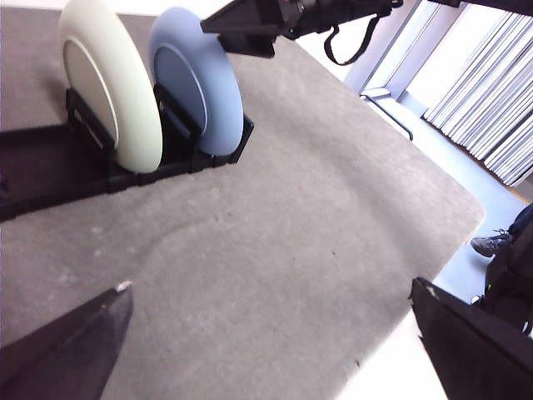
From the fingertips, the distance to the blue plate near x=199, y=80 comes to 0.370 meters.
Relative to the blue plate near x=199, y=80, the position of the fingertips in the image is lower.
